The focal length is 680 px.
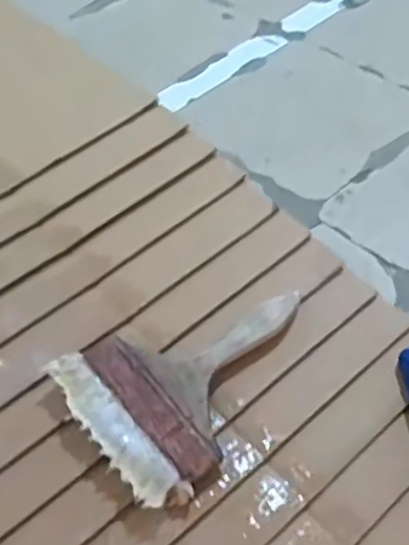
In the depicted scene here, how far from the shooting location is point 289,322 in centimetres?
54.7

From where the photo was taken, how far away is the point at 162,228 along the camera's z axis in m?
0.600

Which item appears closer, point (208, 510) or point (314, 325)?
point (208, 510)

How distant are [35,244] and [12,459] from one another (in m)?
0.190

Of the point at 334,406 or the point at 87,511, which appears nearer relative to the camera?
the point at 87,511

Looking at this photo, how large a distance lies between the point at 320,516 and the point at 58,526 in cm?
18.5

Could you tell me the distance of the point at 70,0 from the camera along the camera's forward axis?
2.034 m

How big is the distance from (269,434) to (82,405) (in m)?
0.140

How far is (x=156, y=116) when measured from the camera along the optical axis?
0.660 meters

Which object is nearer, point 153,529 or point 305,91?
point 153,529

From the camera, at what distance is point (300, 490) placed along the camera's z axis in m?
0.486

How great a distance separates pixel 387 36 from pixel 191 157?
1.365m

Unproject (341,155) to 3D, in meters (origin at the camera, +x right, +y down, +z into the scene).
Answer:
(0.318, -0.269, 1.582)

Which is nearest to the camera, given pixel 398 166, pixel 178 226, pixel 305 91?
pixel 178 226

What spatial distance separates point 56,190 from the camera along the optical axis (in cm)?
61.5

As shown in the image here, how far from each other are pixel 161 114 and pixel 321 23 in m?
1.351

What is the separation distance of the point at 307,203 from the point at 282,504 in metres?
1.039

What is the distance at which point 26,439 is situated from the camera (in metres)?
0.497

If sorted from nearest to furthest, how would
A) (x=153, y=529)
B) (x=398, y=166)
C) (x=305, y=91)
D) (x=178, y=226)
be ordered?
(x=153, y=529) → (x=178, y=226) → (x=398, y=166) → (x=305, y=91)

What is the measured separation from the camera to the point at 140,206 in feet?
2.024

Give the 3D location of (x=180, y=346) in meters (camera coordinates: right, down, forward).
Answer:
(-0.018, 0.058, 0.528)

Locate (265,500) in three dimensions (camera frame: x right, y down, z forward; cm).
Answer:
(4.4, 16.5, 48.0)

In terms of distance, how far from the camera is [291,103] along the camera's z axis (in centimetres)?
171.8
